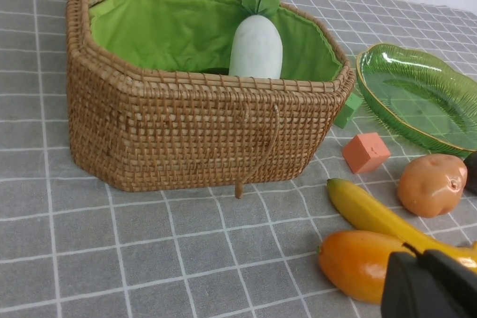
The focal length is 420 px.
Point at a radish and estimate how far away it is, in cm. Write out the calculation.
Position in the image: (256, 52)
Endpoints: (234, 36), (281, 39)
Size in pixels = √((281 − 234)² + (39 − 36)²) = 47 px
True size ≈ 4.7 cm
Depth = focal length × true size ÷ size in pixels = 420 × 4.7 ÷ 47 = 42.0 cm
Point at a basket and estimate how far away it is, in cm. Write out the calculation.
Position in the image: (174, 130)
Endpoints: (67, 96), (345, 102)
Size in pixels = √((345 − 67)² + (102 − 96)²) = 278 px
True size ≈ 25.5 cm
Depth = focal length × true size ÷ size in pixels = 420 × 25.5 ÷ 278 = 38.5 cm
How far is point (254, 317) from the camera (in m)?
0.364
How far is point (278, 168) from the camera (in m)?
0.464
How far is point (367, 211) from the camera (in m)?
0.442
